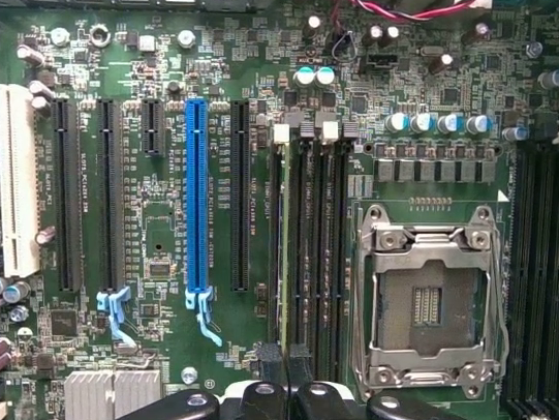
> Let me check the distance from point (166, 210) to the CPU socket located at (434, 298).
approximately 14.3 cm
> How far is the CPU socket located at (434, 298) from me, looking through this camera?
approximately 21.3 cm
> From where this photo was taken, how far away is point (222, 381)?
approximately 20.9 cm
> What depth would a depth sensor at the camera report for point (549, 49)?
approximately 20.7 cm
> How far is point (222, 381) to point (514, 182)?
approximately 18.1 cm
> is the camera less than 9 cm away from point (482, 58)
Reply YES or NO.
NO
